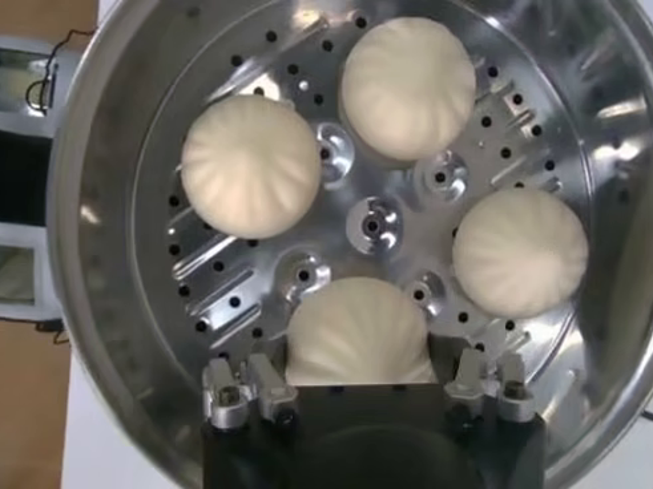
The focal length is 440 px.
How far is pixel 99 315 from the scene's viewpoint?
8.17 inches

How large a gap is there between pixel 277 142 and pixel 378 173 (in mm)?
70

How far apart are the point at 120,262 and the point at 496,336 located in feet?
0.747

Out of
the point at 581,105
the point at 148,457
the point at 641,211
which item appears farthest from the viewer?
the point at 581,105

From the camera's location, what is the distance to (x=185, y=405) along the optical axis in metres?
0.239

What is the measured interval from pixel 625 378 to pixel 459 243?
0.106 metres

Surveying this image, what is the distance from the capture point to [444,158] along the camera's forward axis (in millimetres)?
266

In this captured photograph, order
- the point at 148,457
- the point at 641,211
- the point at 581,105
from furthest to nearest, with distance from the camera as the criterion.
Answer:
the point at 581,105
the point at 641,211
the point at 148,457

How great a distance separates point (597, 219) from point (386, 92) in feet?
0.474

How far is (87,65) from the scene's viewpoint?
192 mm

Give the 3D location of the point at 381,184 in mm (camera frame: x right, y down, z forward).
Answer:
(34, -37, 267)

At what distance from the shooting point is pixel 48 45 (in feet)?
3.029

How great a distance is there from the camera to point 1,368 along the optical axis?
1155 mm

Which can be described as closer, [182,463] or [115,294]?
[182,463]

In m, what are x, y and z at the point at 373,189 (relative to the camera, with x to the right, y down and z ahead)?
(0.029, -0.033, 0.267)

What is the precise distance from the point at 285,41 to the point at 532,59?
14.7cm

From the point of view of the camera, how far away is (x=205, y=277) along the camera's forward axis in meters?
0.266

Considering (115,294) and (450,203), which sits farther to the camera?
(450,203)

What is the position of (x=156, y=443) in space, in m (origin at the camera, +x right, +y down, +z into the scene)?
(-0.076, 0.089, 0.198)

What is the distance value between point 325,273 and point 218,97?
12.2 centimetres

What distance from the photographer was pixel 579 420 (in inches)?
8.48

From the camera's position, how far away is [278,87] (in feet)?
0.866

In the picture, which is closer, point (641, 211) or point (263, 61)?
point (641, 211)
